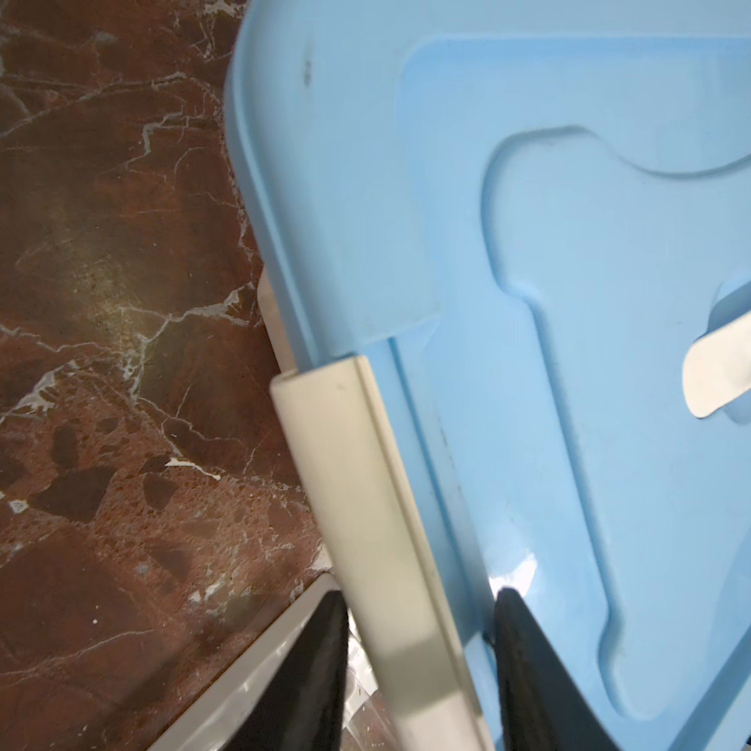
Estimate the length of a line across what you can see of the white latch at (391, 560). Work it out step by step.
Actual size ≈ 1.9 cm
Opposite edges: (338, 579), (429, 548)
Apparent size = sqrt((429 - 338)^2 + (579 - 548)^2) = 96 px
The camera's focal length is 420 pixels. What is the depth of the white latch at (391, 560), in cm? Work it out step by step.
Distance from the camera = focal length * actual size / apparent size = 420 * 1.9 / 96 = 8.3 cm
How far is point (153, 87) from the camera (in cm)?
21.7
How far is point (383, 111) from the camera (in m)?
0.081
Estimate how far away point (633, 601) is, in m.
0.122
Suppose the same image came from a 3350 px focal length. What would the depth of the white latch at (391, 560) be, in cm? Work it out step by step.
Distance from the camera = focal length * actual size / apparent size = 3350 * 1.9 / 96 = 66.3 cm
